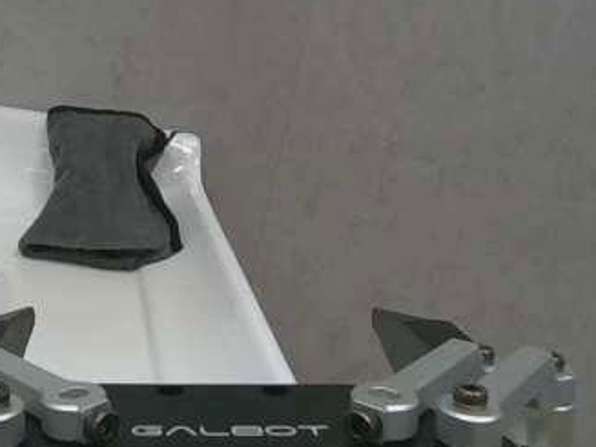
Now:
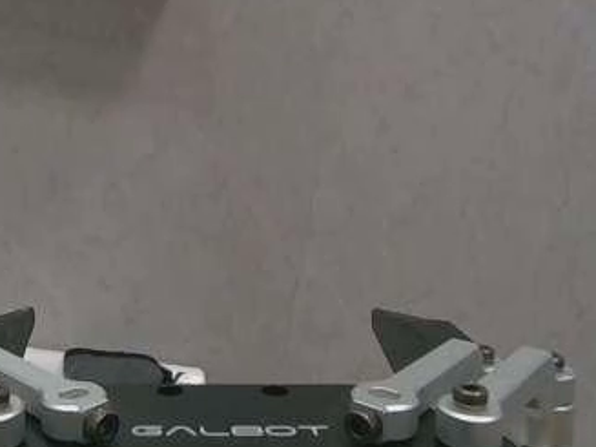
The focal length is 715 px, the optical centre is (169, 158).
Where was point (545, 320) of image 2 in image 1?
[563, 95]
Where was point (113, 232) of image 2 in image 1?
out of view
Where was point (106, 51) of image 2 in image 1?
out of view
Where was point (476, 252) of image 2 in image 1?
[499, 18]
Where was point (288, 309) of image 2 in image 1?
[292, 74]
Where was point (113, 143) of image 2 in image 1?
out of view
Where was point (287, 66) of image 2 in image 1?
out of view
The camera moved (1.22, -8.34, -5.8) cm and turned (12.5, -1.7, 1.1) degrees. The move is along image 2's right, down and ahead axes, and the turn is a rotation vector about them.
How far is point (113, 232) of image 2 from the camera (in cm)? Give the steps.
Match in image 1: out of view, so can't triangulate
Depth ≈ 66.0 cm
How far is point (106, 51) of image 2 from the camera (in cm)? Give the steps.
Match in image 1: out of view, so can't triangulate
Depth ≈ 64.7 cm
